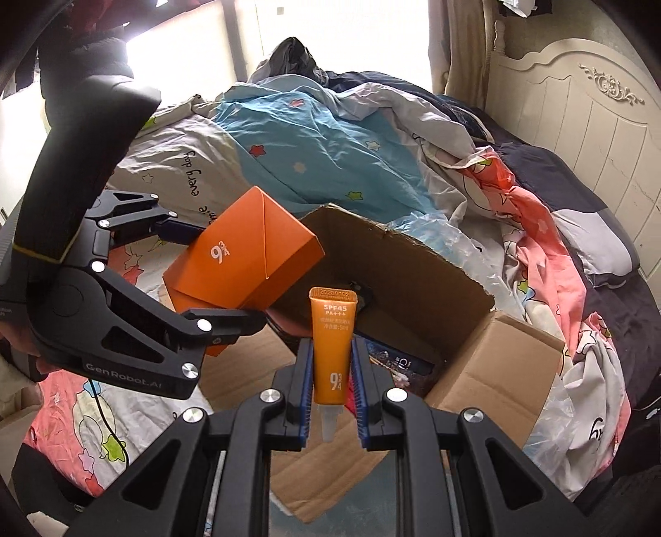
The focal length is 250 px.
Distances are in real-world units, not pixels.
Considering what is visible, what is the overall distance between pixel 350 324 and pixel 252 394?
0.090 meters

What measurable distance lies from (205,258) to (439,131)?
50.5cm

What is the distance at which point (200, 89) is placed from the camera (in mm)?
877

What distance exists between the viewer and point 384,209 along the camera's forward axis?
513mm

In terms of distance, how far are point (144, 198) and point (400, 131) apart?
52.4 centimetres

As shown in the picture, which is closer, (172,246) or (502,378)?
(502,378)

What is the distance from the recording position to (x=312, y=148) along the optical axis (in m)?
0.455

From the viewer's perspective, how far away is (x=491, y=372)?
162mm

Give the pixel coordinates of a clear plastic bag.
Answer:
(446, 244)

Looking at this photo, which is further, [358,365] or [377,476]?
[377,476]

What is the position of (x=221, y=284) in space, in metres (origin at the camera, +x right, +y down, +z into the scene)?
(-0.066, 0.001, 0.144)

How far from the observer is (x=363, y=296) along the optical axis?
37.9 cm

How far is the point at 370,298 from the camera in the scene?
0.381 meters

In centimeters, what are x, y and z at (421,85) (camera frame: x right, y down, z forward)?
(47.0, -102.4, 96.2)

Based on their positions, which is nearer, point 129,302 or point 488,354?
point 129,302

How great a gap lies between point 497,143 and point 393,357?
0.956 metres

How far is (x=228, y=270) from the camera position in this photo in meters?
0.147

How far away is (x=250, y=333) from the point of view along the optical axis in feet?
0.465
